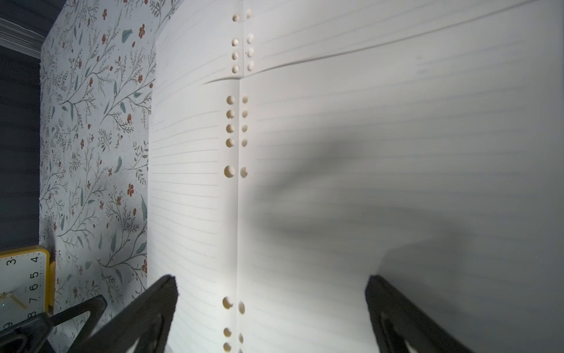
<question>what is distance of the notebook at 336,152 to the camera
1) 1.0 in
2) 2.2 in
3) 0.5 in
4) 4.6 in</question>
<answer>4</answer>
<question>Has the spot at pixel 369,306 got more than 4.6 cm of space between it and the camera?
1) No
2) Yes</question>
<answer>2</answer>
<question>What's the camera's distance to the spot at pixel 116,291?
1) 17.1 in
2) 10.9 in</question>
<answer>2</answer>
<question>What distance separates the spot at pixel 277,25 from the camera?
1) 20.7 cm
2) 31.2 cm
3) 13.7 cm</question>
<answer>3</answer>
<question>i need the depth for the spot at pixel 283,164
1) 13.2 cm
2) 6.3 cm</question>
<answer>1</answer>
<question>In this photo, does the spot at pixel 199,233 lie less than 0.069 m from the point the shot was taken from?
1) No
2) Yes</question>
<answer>1</answer>
